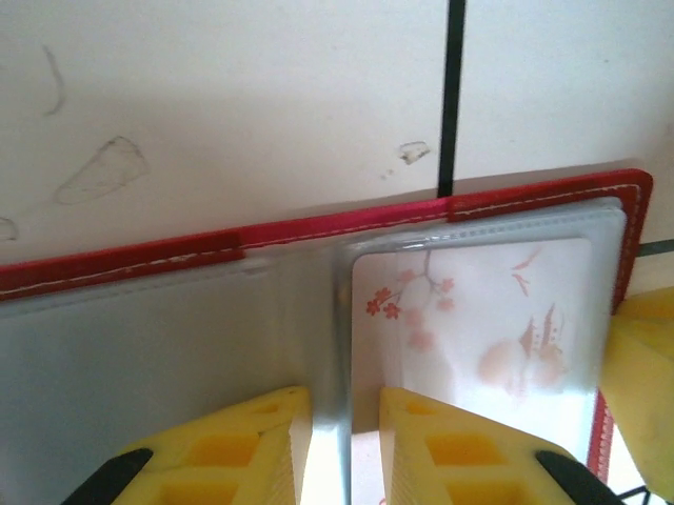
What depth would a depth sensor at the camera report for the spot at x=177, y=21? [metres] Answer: 0.065 m
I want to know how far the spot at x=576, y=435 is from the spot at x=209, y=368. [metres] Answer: 0.104 m
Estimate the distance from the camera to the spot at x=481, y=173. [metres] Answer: 0.091 m
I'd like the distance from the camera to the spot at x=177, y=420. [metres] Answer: 0.086 m
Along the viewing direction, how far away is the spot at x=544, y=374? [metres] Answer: 0.106 m
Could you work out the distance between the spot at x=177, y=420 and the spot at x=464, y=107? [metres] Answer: 0.088 m
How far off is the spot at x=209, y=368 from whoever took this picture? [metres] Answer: 0.084 m
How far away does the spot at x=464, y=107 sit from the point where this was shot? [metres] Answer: 0.085 m
